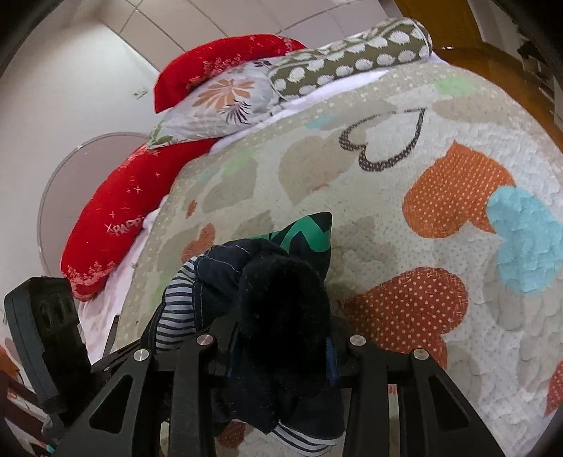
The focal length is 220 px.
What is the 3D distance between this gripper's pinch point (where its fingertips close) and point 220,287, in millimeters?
40

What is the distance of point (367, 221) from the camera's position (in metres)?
0.179

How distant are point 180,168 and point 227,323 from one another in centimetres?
64.6

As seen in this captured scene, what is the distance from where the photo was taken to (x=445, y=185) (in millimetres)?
140

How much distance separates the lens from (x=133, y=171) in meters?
0.572

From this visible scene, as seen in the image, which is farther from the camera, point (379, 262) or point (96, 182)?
point (96, 182)

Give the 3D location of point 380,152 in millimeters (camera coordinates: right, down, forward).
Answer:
(113, -99, 204)

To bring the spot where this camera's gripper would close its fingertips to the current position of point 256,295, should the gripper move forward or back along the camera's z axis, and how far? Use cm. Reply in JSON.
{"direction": "back", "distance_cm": 3.2}

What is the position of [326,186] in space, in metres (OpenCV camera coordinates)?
(0.054, -0.062, 0.232)

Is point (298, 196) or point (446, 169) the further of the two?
point (298, 196)

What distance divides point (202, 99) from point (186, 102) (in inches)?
2.67

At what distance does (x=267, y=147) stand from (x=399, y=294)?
0.326 metres

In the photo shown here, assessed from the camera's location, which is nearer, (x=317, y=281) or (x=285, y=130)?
(x=317, y=281)

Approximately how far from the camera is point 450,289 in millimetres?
110

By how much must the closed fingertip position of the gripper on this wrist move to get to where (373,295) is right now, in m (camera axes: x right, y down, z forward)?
(0.070, 0.003, 0.017)

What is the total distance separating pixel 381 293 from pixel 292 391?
0.095 m

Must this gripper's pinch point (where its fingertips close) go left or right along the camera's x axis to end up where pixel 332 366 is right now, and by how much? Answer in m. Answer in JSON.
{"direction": "right", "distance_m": 0.019}

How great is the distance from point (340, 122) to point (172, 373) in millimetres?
340

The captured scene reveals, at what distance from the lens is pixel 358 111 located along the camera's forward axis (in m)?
0.271

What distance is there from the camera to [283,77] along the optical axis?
1.307 feet

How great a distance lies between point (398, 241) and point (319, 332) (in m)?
0.109

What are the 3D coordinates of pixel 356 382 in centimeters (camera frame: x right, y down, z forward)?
(2.7, 4.8, 5.9)

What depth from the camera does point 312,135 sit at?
302 mm

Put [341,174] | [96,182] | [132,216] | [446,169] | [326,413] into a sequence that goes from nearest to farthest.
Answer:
[326,413] < [446,169] < [341,174] < [132,216] < [96,182]

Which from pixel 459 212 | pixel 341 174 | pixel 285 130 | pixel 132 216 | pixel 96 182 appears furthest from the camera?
pixel 96 182

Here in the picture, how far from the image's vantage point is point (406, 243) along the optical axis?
14.7 centimetres

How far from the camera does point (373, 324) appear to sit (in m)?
0.136
